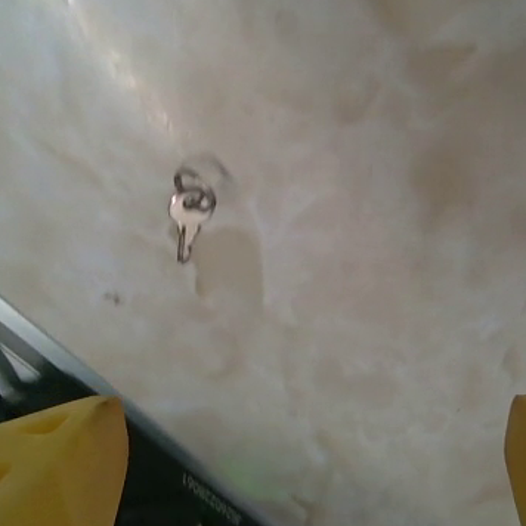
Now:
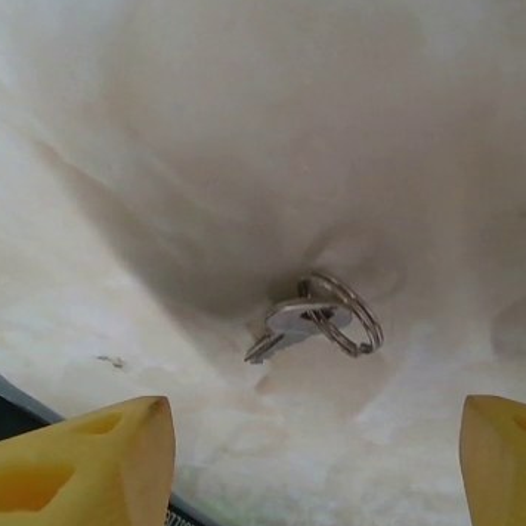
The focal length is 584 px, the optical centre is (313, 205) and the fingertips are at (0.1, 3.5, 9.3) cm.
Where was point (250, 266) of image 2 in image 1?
[153, 185]
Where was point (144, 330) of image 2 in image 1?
[120, 258]
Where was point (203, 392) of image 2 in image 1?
[172, 308]
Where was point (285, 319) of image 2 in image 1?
[177, 210]
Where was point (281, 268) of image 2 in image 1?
[165, 178]
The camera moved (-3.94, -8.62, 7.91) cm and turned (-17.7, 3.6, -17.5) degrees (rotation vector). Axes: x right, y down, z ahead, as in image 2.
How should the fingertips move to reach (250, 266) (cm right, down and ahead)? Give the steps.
Match in image 1: (153, 185)
Lens distortion: small
Without the rotation = (153, 185) rotated by (17.7, -3.6, 17.5) degrees = (143, -63)
Shift in y = -63 - 266 = -329 px
Pixels from centre = -63 - 205 = -268 px
Depth = (focal length * move down - pixels from centre * move ahead) / shift = (584 * (-8.62) - (-268) * 7.91) / (-329) = (-5034.08 - (-2119.88)) / (-329) = -2914.2 / (-329) = 8.9 cm
Right of the camera = (x - centre x) * depth / focal length = (250 - 313) * 8.9 / 584 = -1.0 cm
Down from the camera = (y - centre y) * depth / focal length = (266 - 205) * 8.9 / 584 = 0.9 cm
Offset = (right, down, depth) - fingertips = (-1.0, 0.9, 8.9) - (0.1, 3.5, 9.3) = (-1.1, -2.6, -0.4) cm
Is that point where the fingertips would close? no
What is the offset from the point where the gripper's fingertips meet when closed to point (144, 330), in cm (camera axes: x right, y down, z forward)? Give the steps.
Match in image 1: (120, 258)
Lens distortion: small
Without the rotation = (120, 258) rotated by (17.7, -3.6, 17.5) degrees = (92, 6)
Shift in y = 6 - 330 = -324 px
Pixels from centre = 6 - 205 = -199 px
Depth = (focal length * move down - pixels from centre * move ahead) / shift = (584 * (-8.62) - (-199) * 7.91) / (-324) = (-5034.08 - (-1574.09)) / (-324) = -3459.99 / (-324) = 10.7 cm
Right of the camera = (x - centre x) * depth / focal length = (144 - 313) * 10.7 / 584 = -3.1 cm
Down from the camera = (y - centre y) * depth / focal length = (330 - 205) * 10.7 / 584 = 2.3 cm
Offset = (right, down, depth) - fingertips = (-3.1, 2.3, 10.7) - (0.1, 3.5, 9.3) = (-3.2, -1.2, 1.4) cm
Is that point where the fingertips would close? no
